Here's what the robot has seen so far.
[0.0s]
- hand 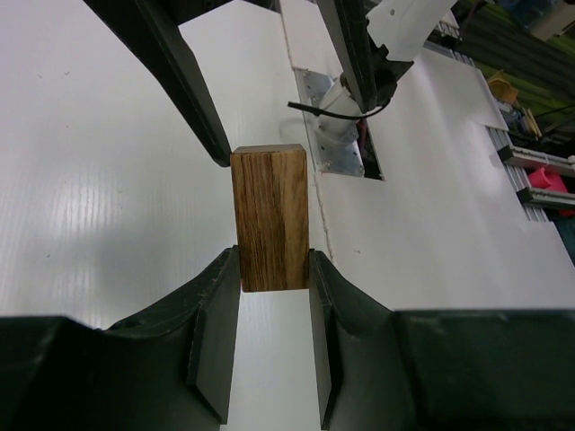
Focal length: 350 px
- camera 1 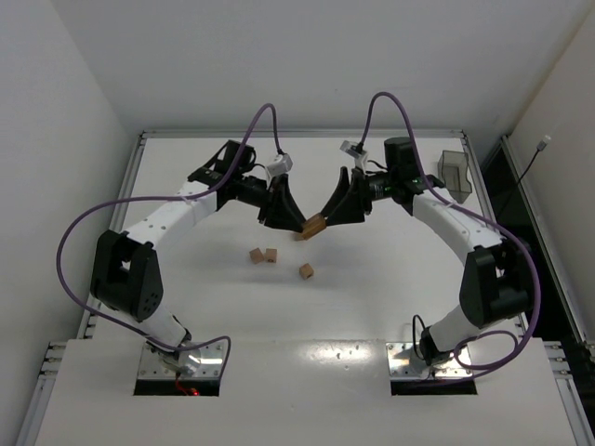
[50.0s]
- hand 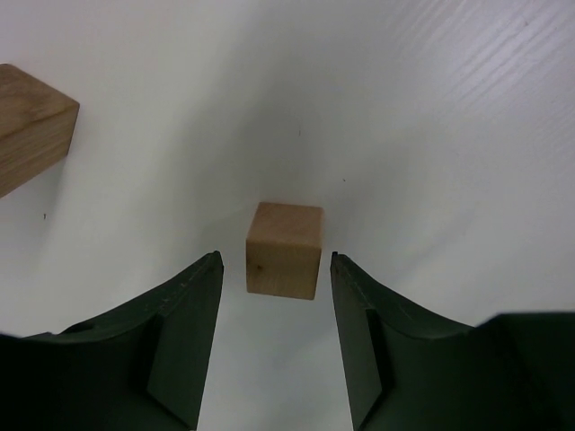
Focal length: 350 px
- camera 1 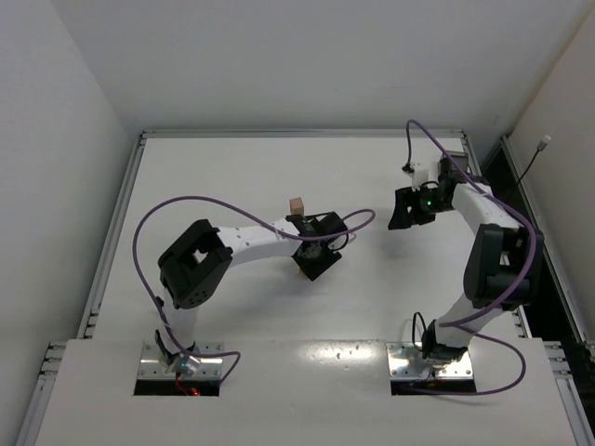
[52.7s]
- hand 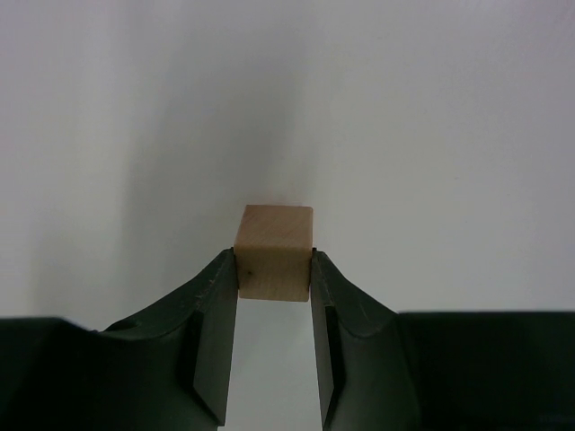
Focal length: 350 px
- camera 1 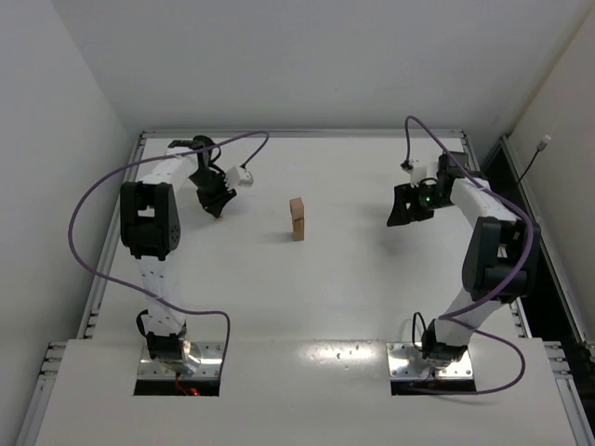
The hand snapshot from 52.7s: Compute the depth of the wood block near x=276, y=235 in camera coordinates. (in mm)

about 145 millimetres

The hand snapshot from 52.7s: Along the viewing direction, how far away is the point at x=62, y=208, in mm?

about 167 millimetres

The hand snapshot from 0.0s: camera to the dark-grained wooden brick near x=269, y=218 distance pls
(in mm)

about 143 millimetres

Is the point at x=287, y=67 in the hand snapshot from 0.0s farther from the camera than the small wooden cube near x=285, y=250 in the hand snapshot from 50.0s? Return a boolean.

true

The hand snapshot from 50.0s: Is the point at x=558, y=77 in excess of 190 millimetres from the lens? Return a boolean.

false

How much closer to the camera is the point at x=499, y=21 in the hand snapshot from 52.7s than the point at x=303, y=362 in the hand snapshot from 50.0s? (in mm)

88 millimetres

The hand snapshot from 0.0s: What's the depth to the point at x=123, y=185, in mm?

about 375 millimetres

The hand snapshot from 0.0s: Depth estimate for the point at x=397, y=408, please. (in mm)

about 41 millimetres

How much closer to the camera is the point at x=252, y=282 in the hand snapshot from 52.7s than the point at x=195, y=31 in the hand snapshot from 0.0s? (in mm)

374 millimetres

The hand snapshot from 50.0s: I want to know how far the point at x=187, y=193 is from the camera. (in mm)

about 163 millimetres

